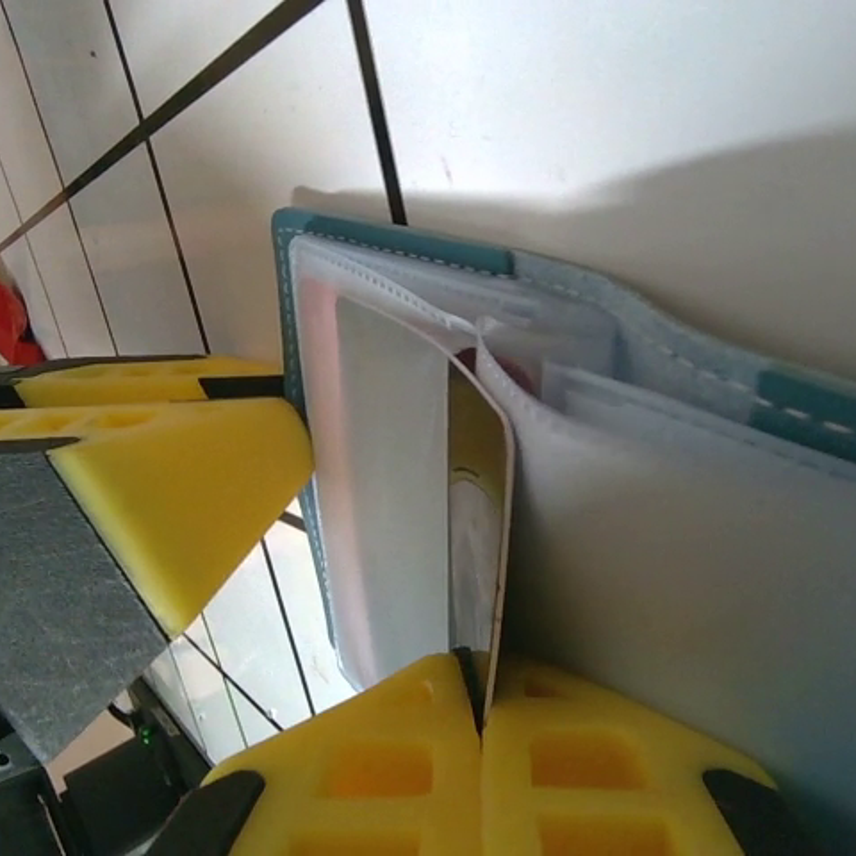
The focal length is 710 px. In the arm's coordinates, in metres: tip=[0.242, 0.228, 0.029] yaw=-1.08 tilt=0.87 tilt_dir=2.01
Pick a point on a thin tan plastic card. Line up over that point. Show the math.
Thin tan plastic card: pixel (478, 518)
Going straight down, the gripper lands at: (581, 630)
Error right in the picture: about -0.006 m
Error up in the picture: about 0.023 m
Picture right, in the arm's axes = (cos(yaw), sin(yaw)) = (cos(-1.08), sin(-1.08)) = (0.471, -0.882)
Picture up, in the arm's axes = (-sin(yaw), cos(yaw)) = (0.882, 0.471)
Move = error right * picture right + error up * picture up = -0.006 * (0.471, -0.882) + 0.023 * (0.882, 0.471) = (0.017, 0.016) m
New position = tip + move = (0.242, 0.228) + (0.017, 0.016) = (0.259, 0.244) m
Distance to move = sqrt(0.017^2 + 0.016^2) = 0.023 m
Lined up to begin with (within 0.02 m)? 0.023 >= 0.02, so no
